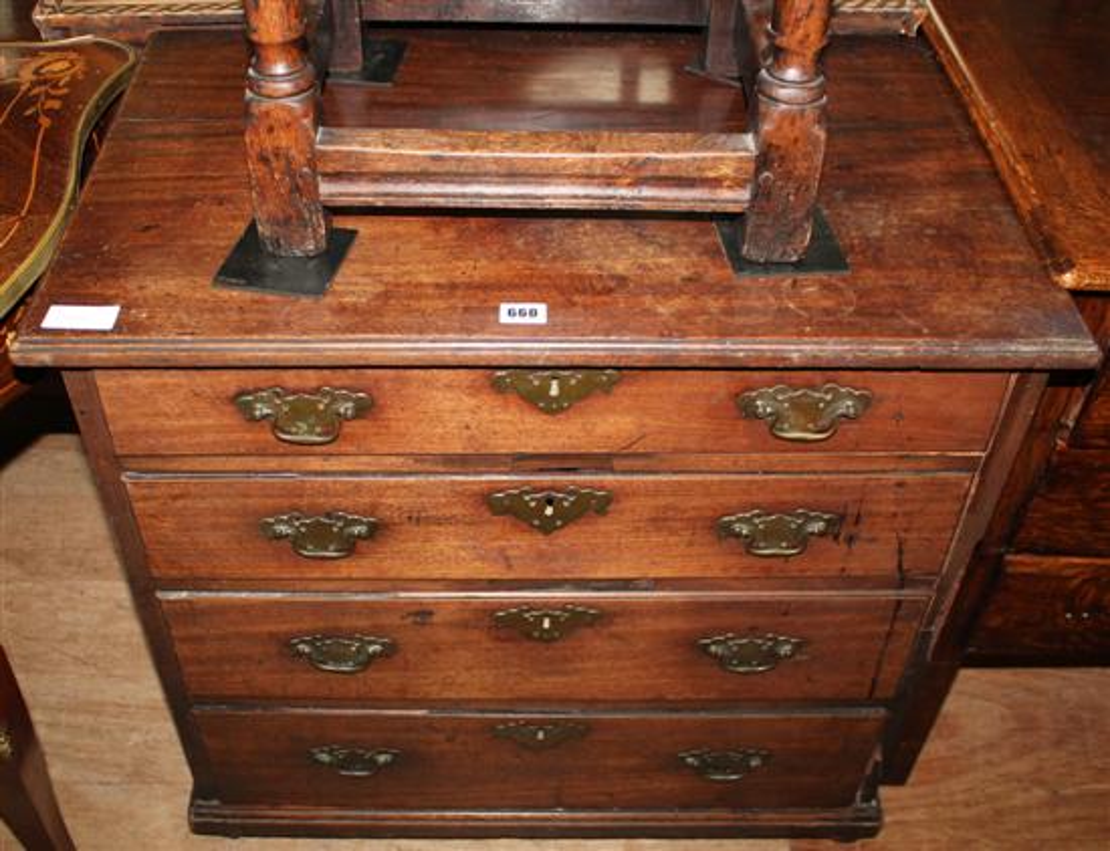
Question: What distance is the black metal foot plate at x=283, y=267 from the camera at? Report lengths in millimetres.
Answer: approximately 1708 millimetres

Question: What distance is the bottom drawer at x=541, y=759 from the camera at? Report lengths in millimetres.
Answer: approximately 2077 millimetres

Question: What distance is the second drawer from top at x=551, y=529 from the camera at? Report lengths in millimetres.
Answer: approximately 1811 millimetres

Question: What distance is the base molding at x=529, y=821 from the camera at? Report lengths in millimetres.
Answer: approximately 2161 millimetres

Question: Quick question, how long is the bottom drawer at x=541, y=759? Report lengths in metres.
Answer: approximately 0.721 metres

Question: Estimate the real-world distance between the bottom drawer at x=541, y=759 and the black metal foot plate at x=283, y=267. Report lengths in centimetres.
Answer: approximately 66.9 centimetres

